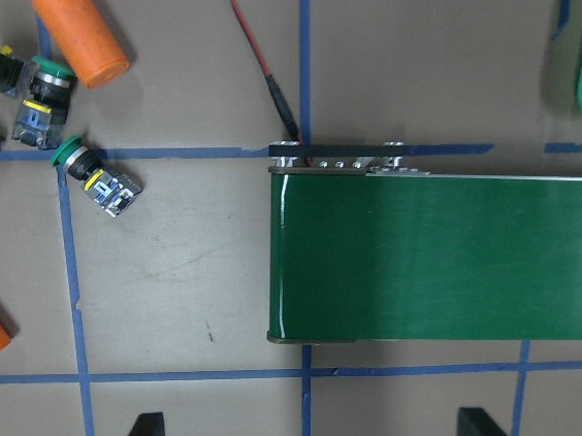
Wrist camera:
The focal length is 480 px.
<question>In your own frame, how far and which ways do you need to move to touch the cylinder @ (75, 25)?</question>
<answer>Left by 178mm, up by 218mm, forward by 268mm.</answer>
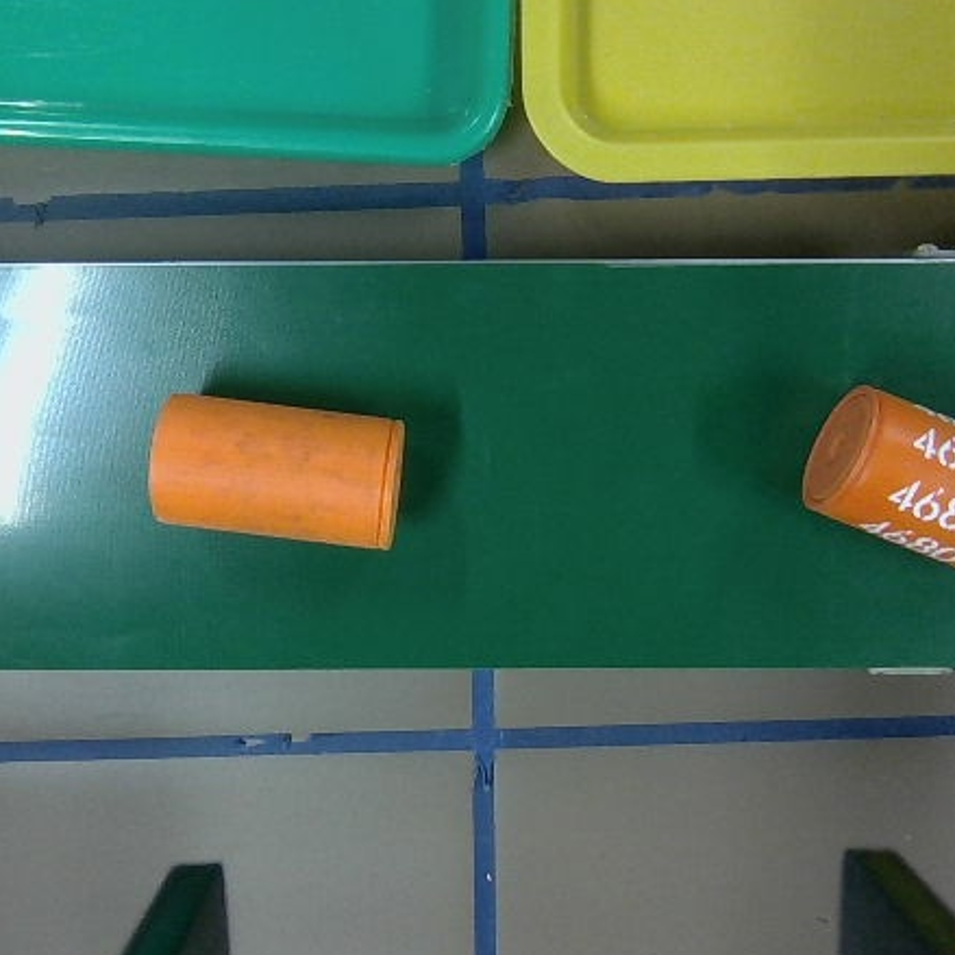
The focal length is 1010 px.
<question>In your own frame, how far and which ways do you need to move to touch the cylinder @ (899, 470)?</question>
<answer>Right by 132mm, up by 53mm, forward by 175mm.</answer>
